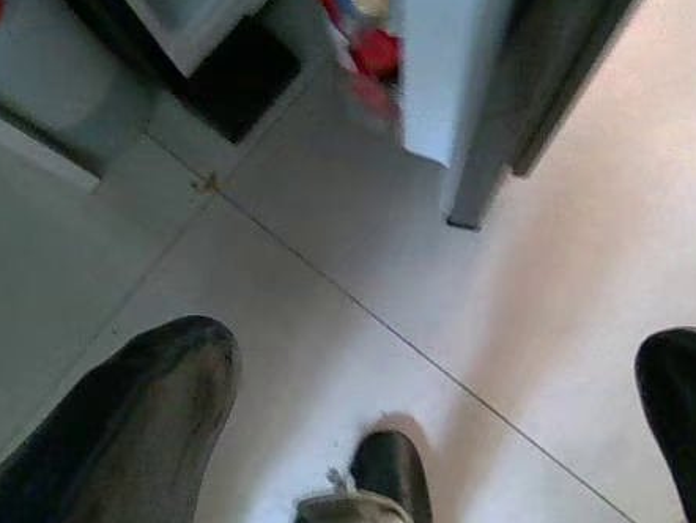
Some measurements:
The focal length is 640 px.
Measure how far the spot at pixel column 414, row 410 and the spot at pixel column 200, row 270 are from each other.
[a] 51cm
[b] 25cm
[c] 101cm
[d] 13cm
[b]
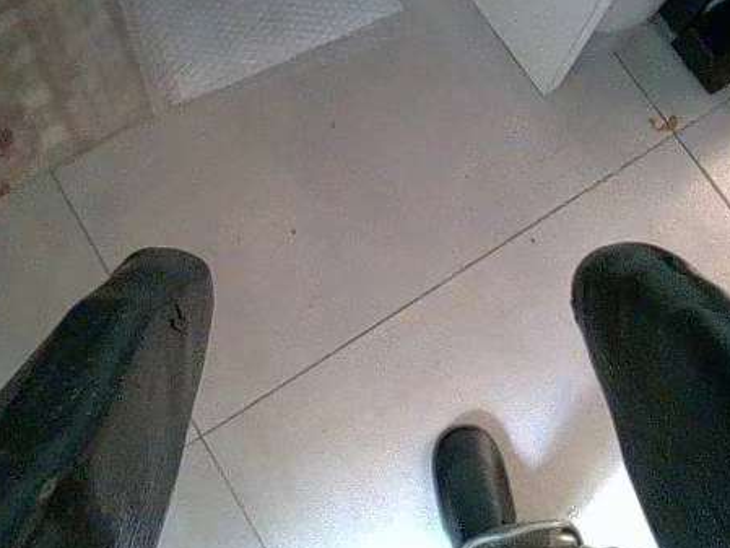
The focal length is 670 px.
Measure how far the spot at pixel column 542, row 456 and the spot at pixel column 221, row 543 are from each other.
[a] 31cm
[b] 187cm
[c] 103cm
[d] 57cm
[a]
